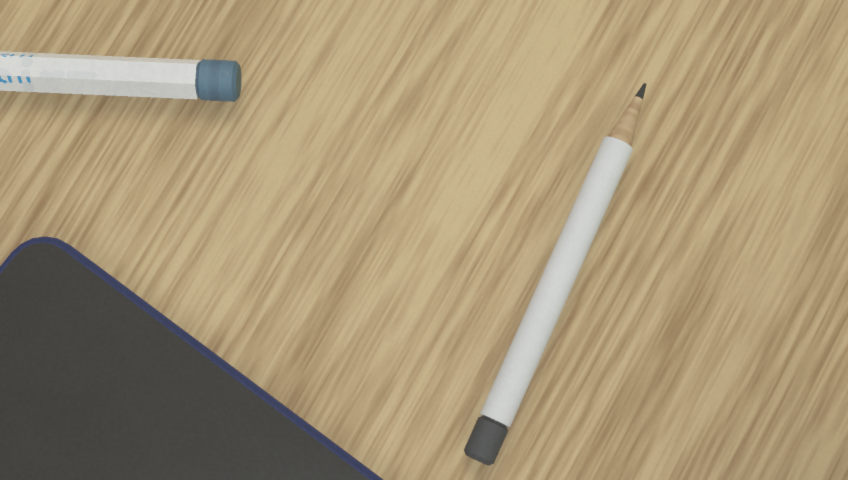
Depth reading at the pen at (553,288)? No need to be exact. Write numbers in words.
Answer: three hundred twenty-seven millimetres
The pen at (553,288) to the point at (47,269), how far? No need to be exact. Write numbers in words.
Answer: one hundred thirty millimetres
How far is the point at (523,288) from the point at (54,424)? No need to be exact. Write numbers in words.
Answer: one hundred twenty-four millimetres
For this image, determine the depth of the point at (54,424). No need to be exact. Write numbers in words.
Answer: three hundred twenty-one millimetres
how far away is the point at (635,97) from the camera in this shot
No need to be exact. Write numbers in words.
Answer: three hundred forty millimetres
